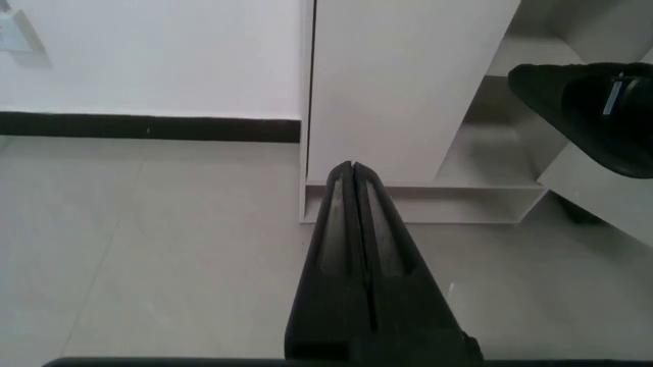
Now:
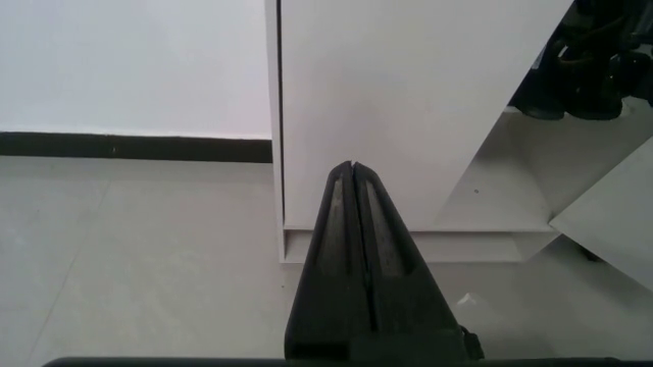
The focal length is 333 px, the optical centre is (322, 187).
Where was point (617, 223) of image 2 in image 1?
[591, 172]
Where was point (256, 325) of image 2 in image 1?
[282, 273]
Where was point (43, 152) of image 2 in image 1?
[86, 134]
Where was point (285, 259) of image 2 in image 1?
[304, 218]
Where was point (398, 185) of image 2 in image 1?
[404, 139]
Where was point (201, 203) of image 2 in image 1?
[228, 175]
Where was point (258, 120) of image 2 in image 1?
[282, 102]
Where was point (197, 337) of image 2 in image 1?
[232, 283]
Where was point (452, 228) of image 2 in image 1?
[451, 185]
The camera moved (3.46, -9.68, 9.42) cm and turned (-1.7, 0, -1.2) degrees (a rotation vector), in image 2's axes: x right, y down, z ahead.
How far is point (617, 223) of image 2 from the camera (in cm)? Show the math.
In image 1: (591, 172)
Lens distortion: too large to triangulate
Estimated depth ≈ 54.2 cm
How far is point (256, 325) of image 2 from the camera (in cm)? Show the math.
In image 1: (282, 273)
Lens distortion: small
Corrected for the turn = (282, 273) rotated by (1.7, 0, 1.2) degrees = (281, 262)
Disparity in y = 262 − 325 = -63 px
Pixels from centre = 262 − 187 = 75 px
Depth = (focal length × move down − pixels from centre × move ahead) ÷ disparity = (333 × (-9.68) − 75 × 9.42) ÷ (-63) = (-3223.44 − 706.5) ÷ (-63) = -3929.94 ÷ (-63) = 62.4 cm
